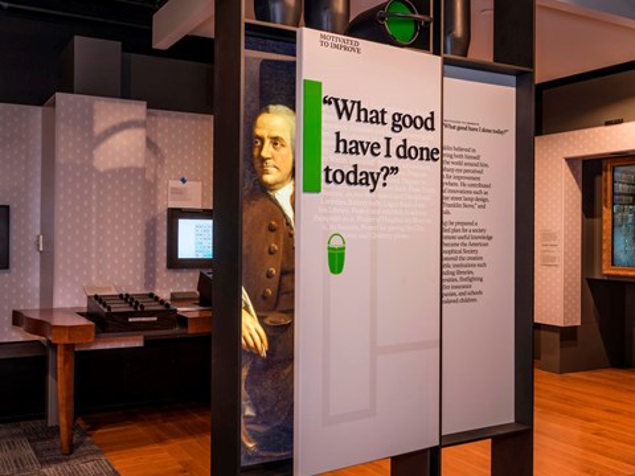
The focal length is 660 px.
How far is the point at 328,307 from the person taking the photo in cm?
229

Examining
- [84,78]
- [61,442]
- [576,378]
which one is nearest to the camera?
[61,442]

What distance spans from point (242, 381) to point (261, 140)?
2.74 feet

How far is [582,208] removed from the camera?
7225mm

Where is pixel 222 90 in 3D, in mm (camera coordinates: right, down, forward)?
(-322, -502, 2243)

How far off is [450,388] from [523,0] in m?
1.68

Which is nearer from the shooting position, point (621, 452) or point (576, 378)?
point (621, 452)

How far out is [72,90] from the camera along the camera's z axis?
512cm

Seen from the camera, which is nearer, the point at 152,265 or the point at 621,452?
the point at 621,452

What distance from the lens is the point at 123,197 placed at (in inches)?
200

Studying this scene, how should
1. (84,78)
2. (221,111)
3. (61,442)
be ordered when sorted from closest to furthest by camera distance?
1. (221,111)
2. (61,442)
3. (84,78)

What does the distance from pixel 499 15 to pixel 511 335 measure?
1425 mm

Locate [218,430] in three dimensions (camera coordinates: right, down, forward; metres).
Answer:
(-0.34, 0.66, 2.26)

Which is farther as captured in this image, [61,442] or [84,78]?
[84,78]

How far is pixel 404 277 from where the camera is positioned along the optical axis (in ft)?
8.23

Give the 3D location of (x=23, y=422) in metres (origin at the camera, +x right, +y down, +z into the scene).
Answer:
(-2.11, 1.33, 4.66)

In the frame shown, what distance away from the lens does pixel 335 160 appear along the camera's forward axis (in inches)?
90.0

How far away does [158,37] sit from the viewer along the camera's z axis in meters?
5.84

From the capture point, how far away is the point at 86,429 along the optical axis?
4.68m

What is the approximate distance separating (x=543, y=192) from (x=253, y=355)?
571 cm

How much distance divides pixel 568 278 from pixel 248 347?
18.3 feet

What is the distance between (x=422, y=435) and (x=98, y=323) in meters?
2.33

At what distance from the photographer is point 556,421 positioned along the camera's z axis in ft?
17.3
